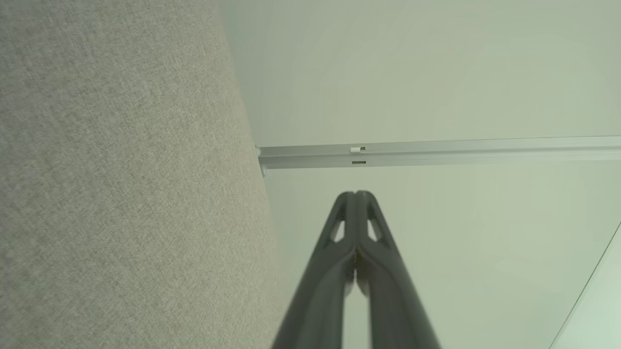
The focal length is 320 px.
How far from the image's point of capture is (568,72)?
1.671 feet

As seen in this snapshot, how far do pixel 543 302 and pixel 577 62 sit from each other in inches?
30.91

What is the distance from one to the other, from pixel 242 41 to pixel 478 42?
0.435 meters

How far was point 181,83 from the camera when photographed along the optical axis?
0.255 metres

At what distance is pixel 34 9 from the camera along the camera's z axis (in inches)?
5.71

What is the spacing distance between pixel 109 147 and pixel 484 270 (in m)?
0.960

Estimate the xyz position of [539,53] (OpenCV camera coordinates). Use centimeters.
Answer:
(39.3, -20.9, 50.4)

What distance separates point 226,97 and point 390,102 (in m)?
0.385

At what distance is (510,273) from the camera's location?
0.850 m

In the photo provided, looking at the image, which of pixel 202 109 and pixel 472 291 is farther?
pixel 472 291

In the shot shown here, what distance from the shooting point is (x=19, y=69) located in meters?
0.138

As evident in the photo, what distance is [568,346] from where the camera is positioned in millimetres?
1034

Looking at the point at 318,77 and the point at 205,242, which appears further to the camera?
the point at 318,77

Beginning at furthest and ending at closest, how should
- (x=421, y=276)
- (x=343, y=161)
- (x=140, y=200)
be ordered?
(x=421, y=276) > (x=343, y=161) > (x=140, y=200)

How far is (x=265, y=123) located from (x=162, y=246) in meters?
0.542

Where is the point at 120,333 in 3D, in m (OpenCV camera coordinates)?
(-0.105, 0.089, 0.181)

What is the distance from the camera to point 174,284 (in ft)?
0.752

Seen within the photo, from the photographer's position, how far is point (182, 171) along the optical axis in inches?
9.72

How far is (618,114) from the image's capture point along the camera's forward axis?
530 millimetres

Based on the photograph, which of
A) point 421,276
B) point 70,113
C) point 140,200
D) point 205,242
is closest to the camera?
point 70,113

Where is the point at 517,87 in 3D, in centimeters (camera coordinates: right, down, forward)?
(38.1, -16.2, 54.7)

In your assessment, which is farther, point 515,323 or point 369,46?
point 515,323

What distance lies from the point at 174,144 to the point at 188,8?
0.392 ft
